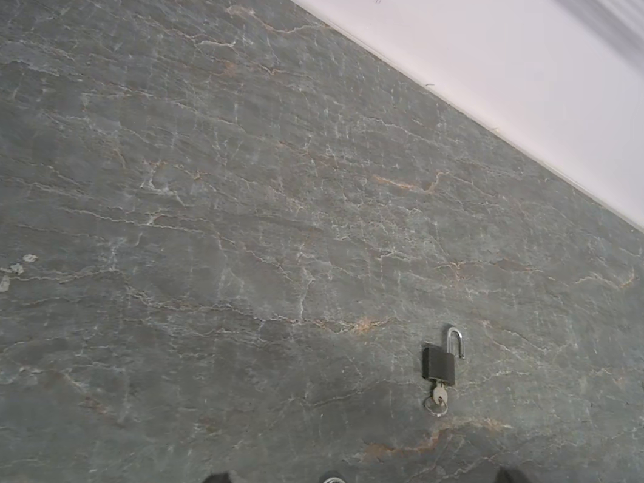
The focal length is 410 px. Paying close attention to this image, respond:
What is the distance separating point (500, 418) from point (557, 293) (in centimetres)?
20.8

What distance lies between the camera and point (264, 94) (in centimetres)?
44.9

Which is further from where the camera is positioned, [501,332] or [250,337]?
[501,332]

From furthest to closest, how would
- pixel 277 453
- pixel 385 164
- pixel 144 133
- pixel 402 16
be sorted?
pixel 402 16
pixel 385 164
pixel 144 133
pixel 277 453

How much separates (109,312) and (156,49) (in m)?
0.247

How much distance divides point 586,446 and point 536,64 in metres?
0.466

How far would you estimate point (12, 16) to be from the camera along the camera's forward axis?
14.56 inches

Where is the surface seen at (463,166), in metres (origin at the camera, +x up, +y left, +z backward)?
(0.094, -0.193, -0.545)

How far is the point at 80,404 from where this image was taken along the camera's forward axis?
26.9 centimetres

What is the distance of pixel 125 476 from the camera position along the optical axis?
261mm

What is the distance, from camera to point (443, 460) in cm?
34.9

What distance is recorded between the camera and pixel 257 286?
35.1 cm

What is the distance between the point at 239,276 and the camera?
348 mm

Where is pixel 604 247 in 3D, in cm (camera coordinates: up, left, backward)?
(-1.0, -45.3, -61.7)

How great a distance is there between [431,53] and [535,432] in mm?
473

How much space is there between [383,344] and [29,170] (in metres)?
0.308

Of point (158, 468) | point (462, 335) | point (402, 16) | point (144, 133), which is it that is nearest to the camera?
point (158, 468)

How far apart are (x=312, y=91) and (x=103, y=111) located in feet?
0.710

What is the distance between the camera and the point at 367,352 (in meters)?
0.366

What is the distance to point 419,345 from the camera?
0.391 meters

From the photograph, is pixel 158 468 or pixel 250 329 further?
pixel 250 329

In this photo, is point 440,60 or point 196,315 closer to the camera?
point 196,315

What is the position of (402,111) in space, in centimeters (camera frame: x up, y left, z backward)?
(15.7, -10.8, -53.9)
